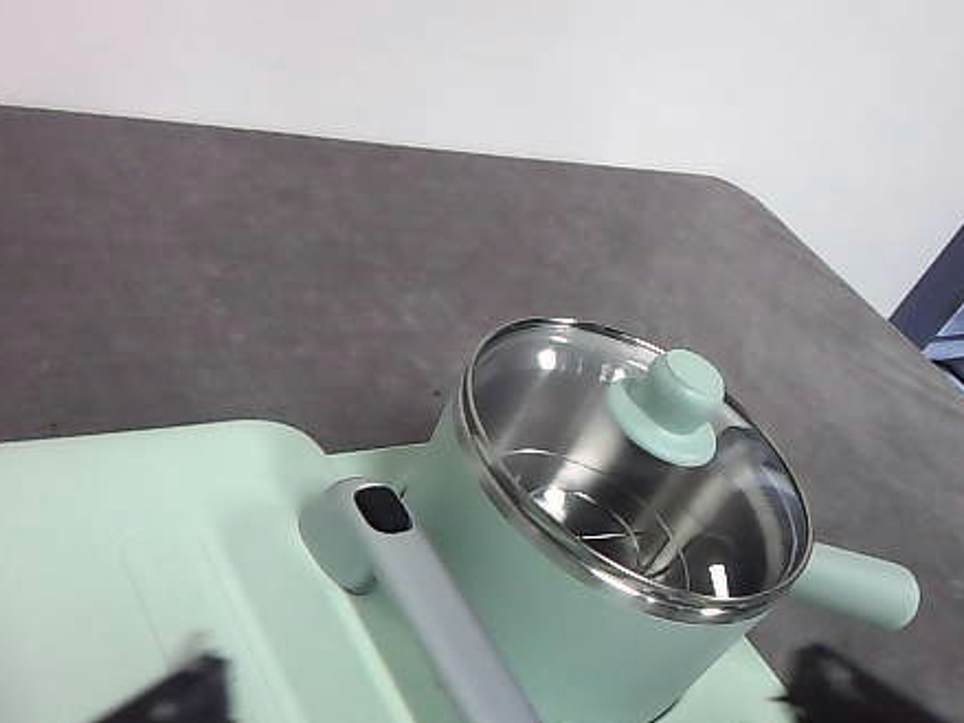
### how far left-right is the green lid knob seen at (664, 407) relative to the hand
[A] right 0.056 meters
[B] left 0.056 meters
A

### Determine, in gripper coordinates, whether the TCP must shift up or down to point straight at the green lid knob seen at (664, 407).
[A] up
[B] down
B

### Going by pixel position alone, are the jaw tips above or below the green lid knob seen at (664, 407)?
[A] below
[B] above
A

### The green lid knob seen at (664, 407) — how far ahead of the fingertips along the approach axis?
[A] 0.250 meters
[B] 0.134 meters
A

